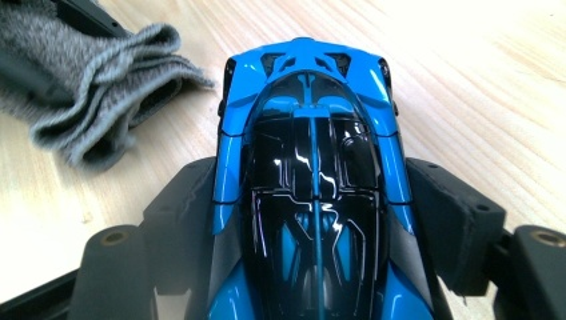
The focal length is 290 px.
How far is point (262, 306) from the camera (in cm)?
7.0
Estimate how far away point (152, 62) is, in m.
0.151
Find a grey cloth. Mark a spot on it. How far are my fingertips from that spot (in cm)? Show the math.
Where the fingertips would meet: pixel (305, 176), depth ~ 11.2 cm
Grey cloth: pixel (123, 75), depth ~ 13.3 cm
Forward = object depth - fingertip depth = 13.3 - 11.2 = 2.1 cm
Right of the fingertips ~ -8.2 cm
Down from the fingertips ~ -4.6 cm
Total distance = sqrt(forward**2 + right**2 + down**2) = sqrt(2.1**2 + (-8.2)**2 + (-4.6)**2) = 9.6 cm
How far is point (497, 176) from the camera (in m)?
0.141
